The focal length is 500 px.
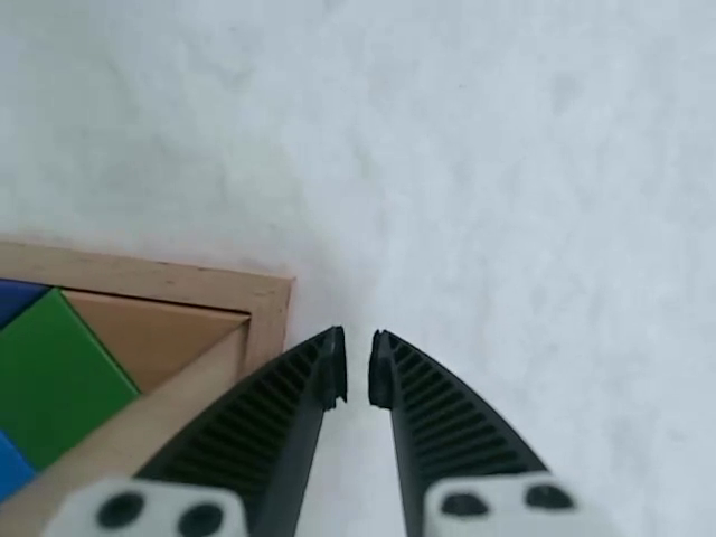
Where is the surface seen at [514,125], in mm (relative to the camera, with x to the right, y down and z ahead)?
(40, -39, 138)

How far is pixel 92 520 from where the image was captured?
7.3cm

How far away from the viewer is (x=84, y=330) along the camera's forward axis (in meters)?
0.132

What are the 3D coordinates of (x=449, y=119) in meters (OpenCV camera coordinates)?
(0.022, -0.041, 0.138)

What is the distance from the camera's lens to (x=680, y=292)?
143mm

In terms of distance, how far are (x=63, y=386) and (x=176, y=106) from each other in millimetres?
80

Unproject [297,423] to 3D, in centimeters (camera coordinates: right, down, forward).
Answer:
(-1.4, 3.0, 10.0)

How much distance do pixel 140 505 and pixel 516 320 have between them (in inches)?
4.09

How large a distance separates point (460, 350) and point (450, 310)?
1.2cm

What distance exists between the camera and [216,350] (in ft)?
0.454

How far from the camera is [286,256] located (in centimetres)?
14.1

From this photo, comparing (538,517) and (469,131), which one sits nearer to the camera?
(538,517)

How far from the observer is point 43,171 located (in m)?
0.138

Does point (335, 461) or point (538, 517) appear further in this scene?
point (335, 461)

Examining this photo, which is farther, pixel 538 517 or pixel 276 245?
pixel 276 245

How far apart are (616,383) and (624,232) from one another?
0.142 feet

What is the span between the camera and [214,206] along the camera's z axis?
5.50 inches

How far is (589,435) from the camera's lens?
14.7 cm

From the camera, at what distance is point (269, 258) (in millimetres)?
141

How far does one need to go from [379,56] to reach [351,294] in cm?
6.5
